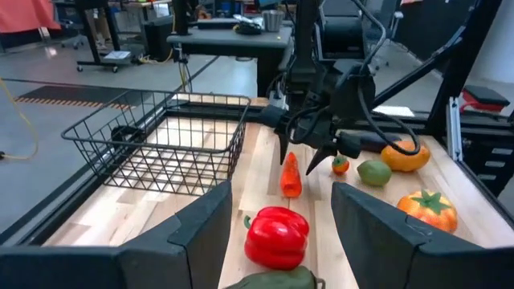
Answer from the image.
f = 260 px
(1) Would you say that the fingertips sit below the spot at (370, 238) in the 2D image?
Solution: no
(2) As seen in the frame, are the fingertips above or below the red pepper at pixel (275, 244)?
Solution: above
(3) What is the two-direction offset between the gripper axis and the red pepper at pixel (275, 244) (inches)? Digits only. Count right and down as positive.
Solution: [0.4, 6.7]
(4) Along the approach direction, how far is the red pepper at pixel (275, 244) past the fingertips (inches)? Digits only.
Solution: 6.6
